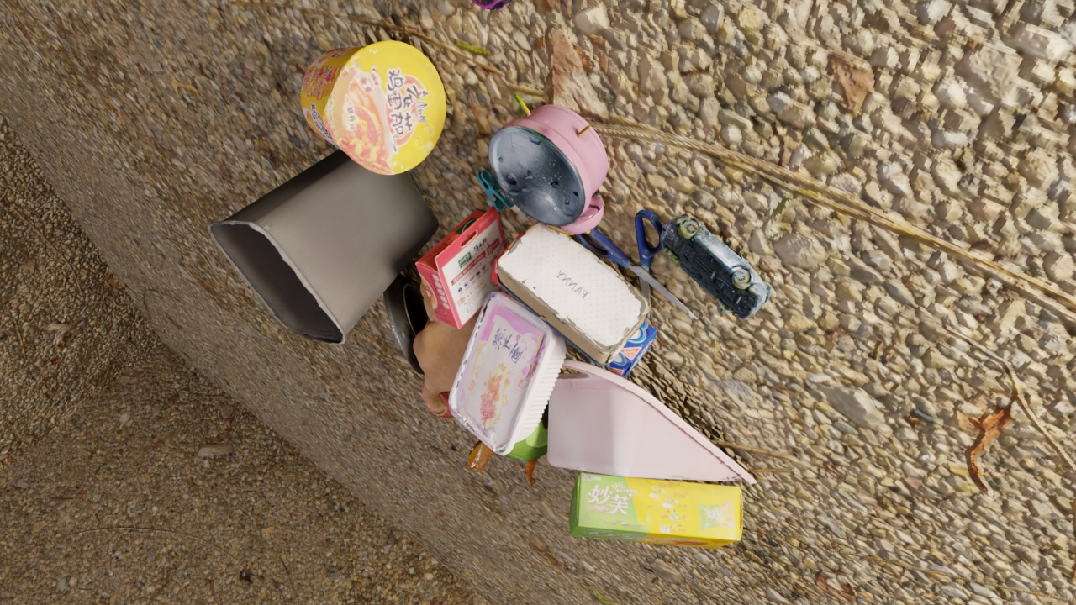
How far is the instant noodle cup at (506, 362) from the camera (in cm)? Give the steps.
Edge pixels: (532, 312), (480, 441)
True size: about 17.2 cm
Size in the image = sqrt((532 - 480)^2 + (441 - 312)^2) = 139 px
Focal length: about 770 px
Depth = focal length * true size / size in the image = 770 * 17.2 / 139 = 95.3 cm
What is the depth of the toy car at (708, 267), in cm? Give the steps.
Edge pixels: (667, 222), (759, 309)
True size: about 12.1 cm
Size in the image = sqrt((759 - 667)^2 + (309 - 222)^2) = 127 px
Depth = focal length * true size / size in the image = 770 * 12.1 / 127 = 73.4 cm
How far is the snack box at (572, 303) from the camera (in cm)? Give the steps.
Edge pixels: (498, 258), (642, 355)
True size: about 20.8 cm
Size in the image = sqrt((642 - 498)^2 + (355 - 258)^2) = 174 px
Depth = focal length * true size / size in the image = 770 * 20.8 / 174 = 92.0 cm
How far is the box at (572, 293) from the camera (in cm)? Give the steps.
Edge pixels: (513, 241), (630, 338)
True size: about 17.1 cm
Size in the image = sqrt((630 - 513)^2 + (338 - 241)^2) = 152 px
Depth = focal length * true size / size in the image = 770 * 17.1 / 152 = 86.6 cm
